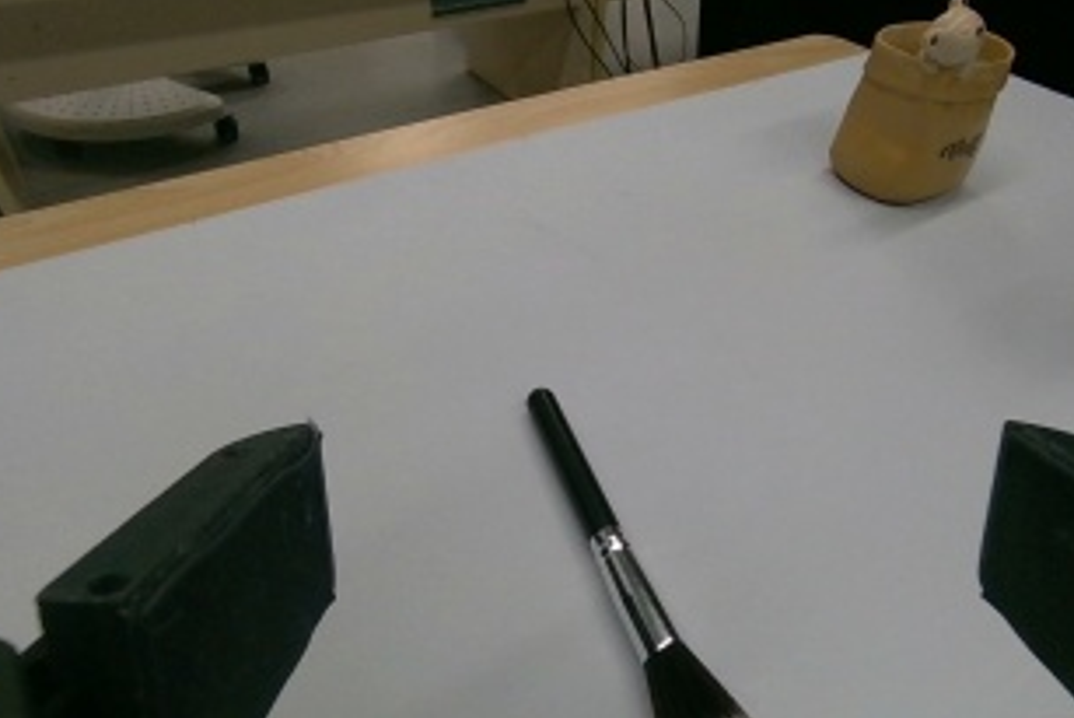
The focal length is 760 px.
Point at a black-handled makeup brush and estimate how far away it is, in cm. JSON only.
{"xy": [631, 590], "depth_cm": 23.5}
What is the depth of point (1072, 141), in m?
0.508
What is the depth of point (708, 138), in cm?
49.1
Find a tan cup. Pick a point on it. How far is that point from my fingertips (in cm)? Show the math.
Where the fingertips would meet: pixel (643, 462), depth ≈ 11.4 cm
Tan cup: pixel (918, 117), depth ≈ 40.2 cm
Ahead = object depth − fingertip depth = 40.2 − 11.4 = 28.8 cm
Right of the fingertips ≈ 17.1 cm
Down from the fingertips ≈ -16.4 cm
Total distance = √(ahead² + right² + down²) = √(28.8² + 17.1² + (-16.4)²) = 37.3 cm
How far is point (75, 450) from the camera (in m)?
0.278
